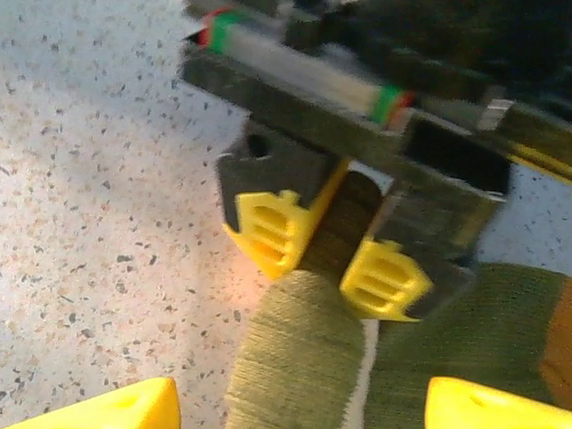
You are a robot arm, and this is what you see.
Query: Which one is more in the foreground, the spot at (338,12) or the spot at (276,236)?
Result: the spot at (338,12)
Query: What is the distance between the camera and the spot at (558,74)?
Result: approximately 82mm
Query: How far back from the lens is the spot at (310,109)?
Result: approximately 84mm
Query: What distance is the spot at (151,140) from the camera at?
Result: approximately 194mm
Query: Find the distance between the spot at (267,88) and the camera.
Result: approximately 85mm
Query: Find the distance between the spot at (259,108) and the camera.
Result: approximately 89mm
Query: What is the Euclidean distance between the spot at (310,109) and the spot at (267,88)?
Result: approximately 9mm
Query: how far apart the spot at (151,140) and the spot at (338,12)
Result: approximately 131mm
